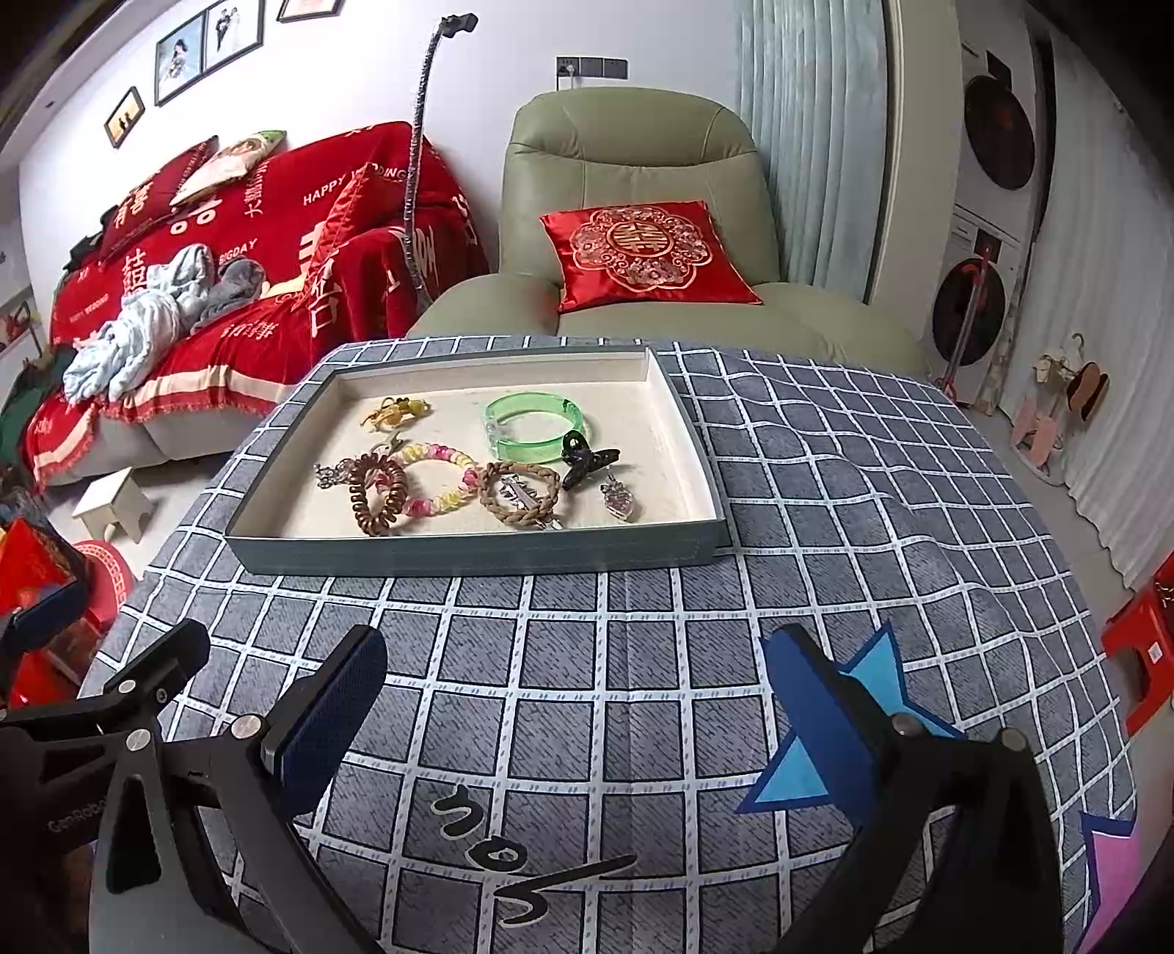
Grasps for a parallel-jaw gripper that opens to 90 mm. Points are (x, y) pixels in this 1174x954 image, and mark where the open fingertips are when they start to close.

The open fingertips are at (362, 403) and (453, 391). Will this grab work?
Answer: No

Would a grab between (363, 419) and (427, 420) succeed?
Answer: Yes

